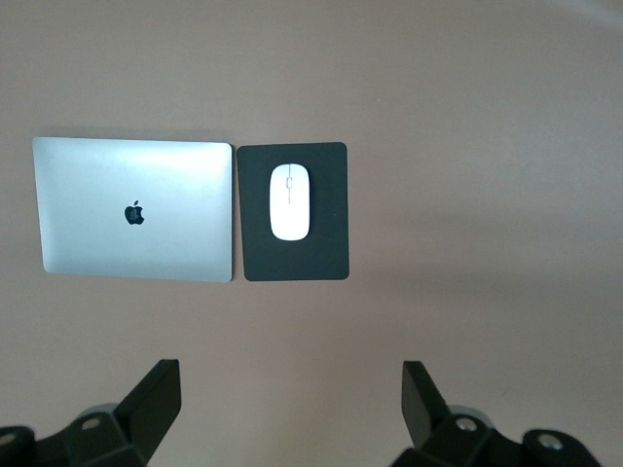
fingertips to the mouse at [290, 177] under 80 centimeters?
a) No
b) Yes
b)
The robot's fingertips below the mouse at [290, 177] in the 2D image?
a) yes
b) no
a)
